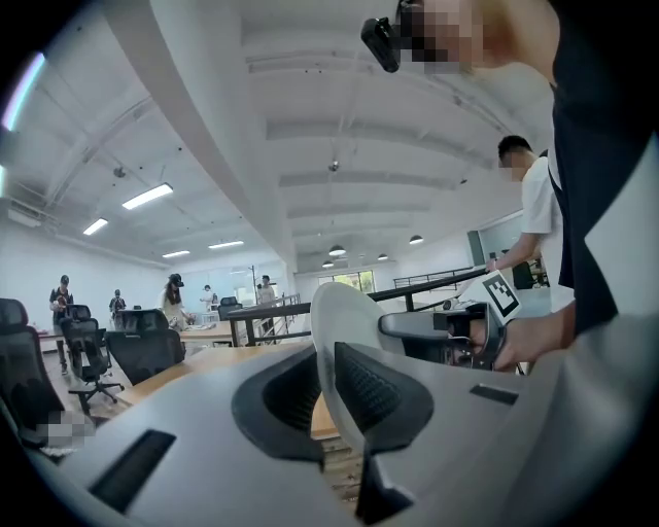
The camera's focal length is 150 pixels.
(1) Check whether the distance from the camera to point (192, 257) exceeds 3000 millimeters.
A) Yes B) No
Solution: A)
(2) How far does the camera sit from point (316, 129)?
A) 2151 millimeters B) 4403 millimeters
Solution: A)
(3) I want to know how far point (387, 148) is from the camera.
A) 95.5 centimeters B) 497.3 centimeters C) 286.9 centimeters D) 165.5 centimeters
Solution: C)
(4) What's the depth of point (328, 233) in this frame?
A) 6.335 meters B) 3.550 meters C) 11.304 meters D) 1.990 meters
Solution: A)
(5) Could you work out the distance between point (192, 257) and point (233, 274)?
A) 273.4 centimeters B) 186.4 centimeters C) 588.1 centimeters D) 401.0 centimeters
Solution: B)
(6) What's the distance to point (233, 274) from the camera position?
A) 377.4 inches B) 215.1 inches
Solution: B)
